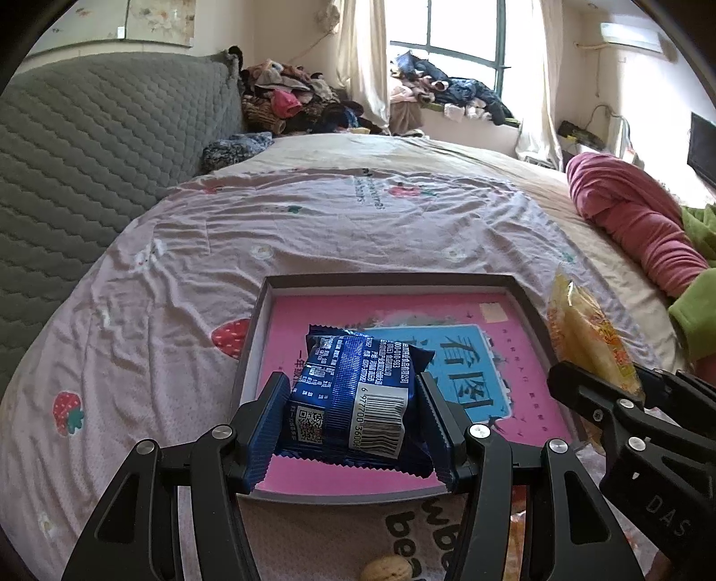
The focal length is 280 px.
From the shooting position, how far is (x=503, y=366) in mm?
246

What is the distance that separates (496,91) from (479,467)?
367.2 cm

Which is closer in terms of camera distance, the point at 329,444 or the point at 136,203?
the point at 329,444

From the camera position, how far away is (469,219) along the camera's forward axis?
45.4 cm

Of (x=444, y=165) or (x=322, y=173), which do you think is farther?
(x=444, y=165)

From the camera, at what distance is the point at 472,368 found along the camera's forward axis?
247 mm

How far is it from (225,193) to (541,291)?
24.98 inches

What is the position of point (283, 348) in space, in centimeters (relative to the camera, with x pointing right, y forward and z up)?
(-6.8, 26.0, -4.1)

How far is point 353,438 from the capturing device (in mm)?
100

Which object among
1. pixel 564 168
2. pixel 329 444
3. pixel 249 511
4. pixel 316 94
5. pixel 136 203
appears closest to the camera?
pixel 329 444

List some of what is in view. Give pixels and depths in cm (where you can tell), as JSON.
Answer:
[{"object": "shallow dark-rimmed box", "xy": [524, 300], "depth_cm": 28.6}, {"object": "blue snack packet", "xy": [358, 398], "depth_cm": 10.7}, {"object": "walnut", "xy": [387, 570]}]

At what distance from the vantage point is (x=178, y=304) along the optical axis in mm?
297

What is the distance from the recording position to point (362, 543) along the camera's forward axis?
0.142m

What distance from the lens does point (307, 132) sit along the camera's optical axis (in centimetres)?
134.0

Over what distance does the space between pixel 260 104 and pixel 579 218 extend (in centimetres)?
159.4

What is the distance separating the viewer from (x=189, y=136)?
2.381 ft

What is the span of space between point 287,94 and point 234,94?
1.008 feet

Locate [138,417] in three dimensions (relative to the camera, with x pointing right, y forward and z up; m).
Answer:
(-0.206, 0.188, -0.106)
